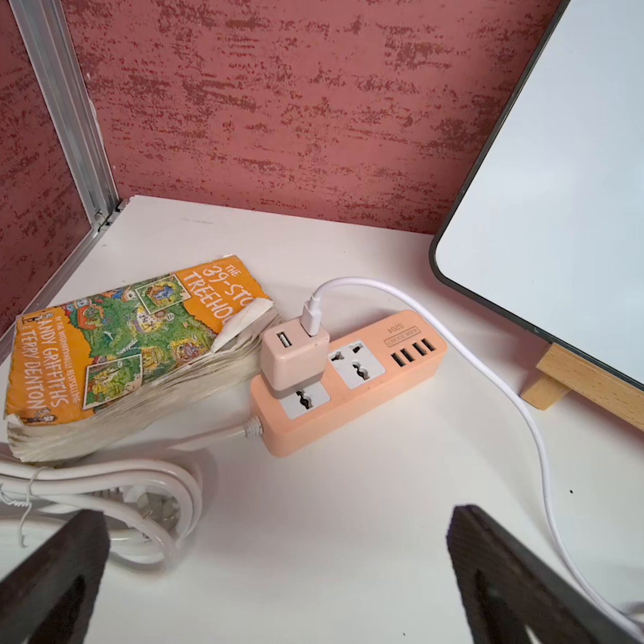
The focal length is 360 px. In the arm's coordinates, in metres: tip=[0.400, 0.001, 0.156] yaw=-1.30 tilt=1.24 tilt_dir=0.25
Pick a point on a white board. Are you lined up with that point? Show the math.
White board: pixel (620, 229)
Where the gripper would land if it went straight down: (264, 612)
Error right in the image ≈ 0.228 m
Error up in the image ≈ 0.176 m
Image right, in the arm's axes = (cos(yaw), sin(yaw)) = (cos(-1.30), sin(-1.30)) = (0.267, -0.964)
Image up, in the arm's axes = (-sin(yaw), cos(yaw)) = (0.964, 0.267)
Move = error right × image right + error up × image up = 0.228 × (0.267, -0.964) + 0.176 × (0.964, 0.267) = (0.231, -0.173) m
New position = tip + move = (0.400, 0.001) + (0.231, -0.173) = (0.631, -0.172) m
Distance to move = √(0.231² + (-0.173)²) = 0.289 m
Lined up (within 0.02 m)? 0.289 ≥ 0.02, so no
